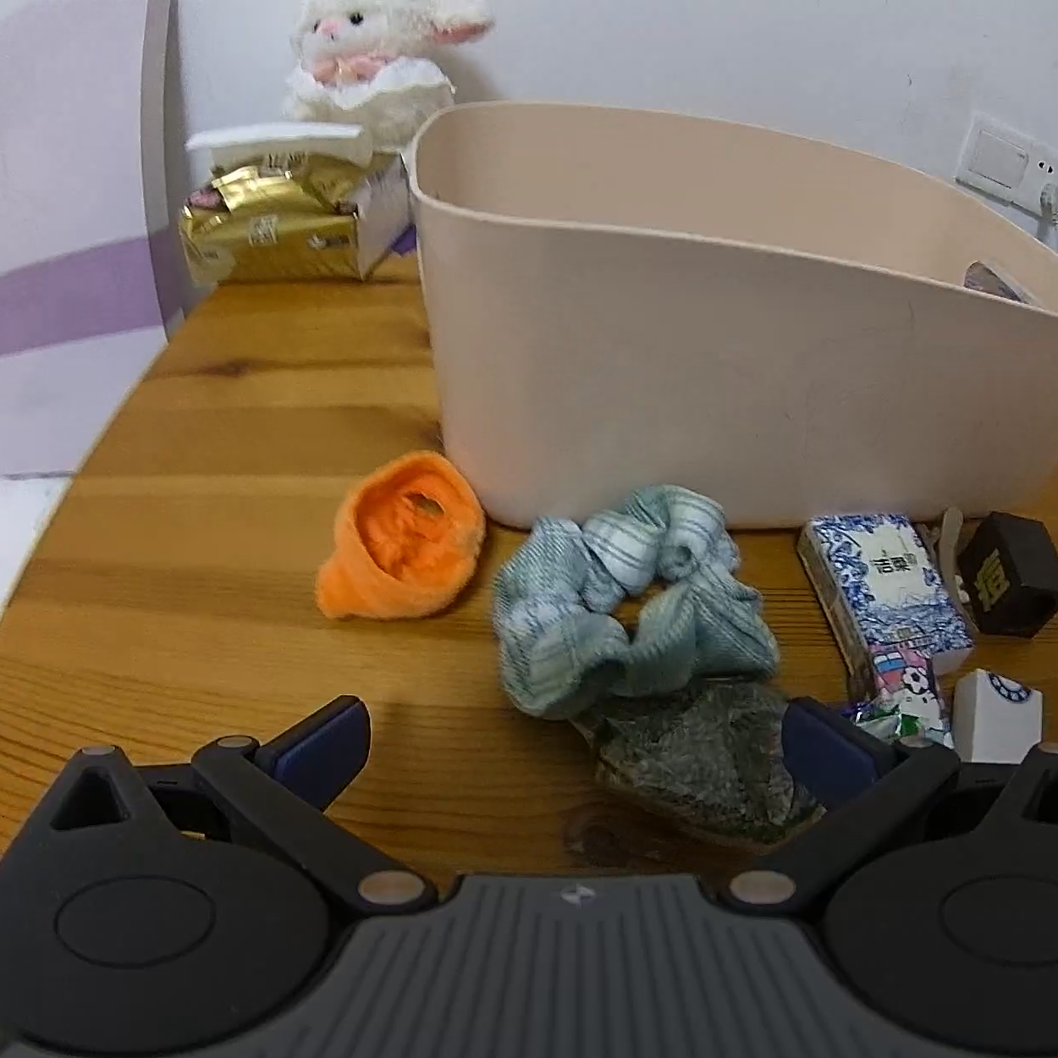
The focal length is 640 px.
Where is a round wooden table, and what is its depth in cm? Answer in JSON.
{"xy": [239, 643], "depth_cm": 18.7}
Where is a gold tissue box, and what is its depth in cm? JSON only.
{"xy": [281, 225], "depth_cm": 32.6}
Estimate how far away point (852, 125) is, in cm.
47.7
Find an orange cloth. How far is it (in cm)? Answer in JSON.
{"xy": [400, 534], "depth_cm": 20.2}
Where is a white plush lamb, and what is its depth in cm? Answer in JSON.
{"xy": [373, 67], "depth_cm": 34.0}
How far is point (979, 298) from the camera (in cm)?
14.4
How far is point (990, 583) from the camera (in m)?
0.214
